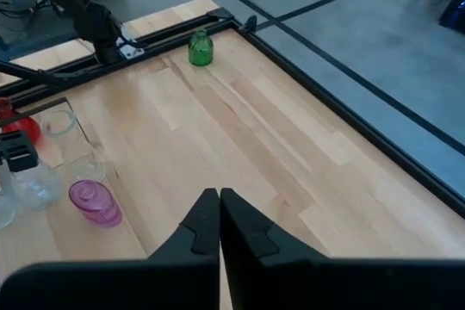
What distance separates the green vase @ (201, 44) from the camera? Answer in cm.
Looks like 68.8 cm.
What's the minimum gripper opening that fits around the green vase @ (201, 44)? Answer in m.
Somewhere near 0.061 m.
